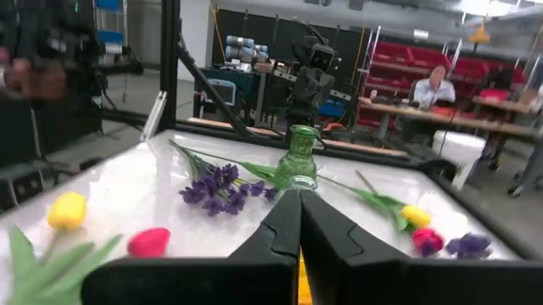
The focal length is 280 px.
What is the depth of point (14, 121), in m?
2.00
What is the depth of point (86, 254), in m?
0.29
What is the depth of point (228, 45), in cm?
270.3
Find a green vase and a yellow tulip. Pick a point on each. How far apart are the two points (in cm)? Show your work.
Green vase: at (297, 163), depth ≈ 44.9 cm
Yellow tulip: at (69, 208), depth ≈ 31.8 cm
Gap in the image plane ≈ 28.3 cm
Depth gap = 44.9 − 31.8 = 13.1 cm
Distance = √(gap in the image plane² + depth gap²) = √(28.3² + 13.1²) = 31.2 cm
